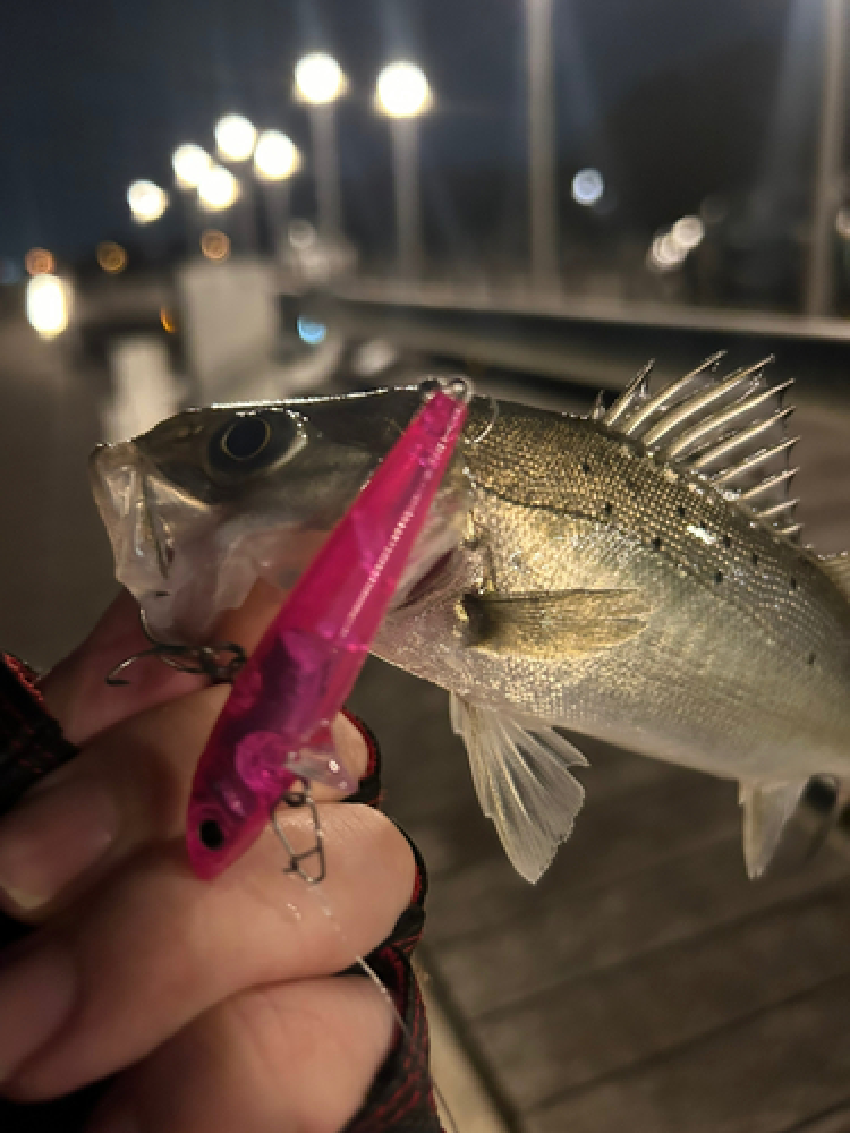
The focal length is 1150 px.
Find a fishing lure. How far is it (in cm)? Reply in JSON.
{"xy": [318, 649], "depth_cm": 14.7}
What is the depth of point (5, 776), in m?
0.18
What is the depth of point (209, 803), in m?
0.15
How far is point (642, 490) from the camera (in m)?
0.21
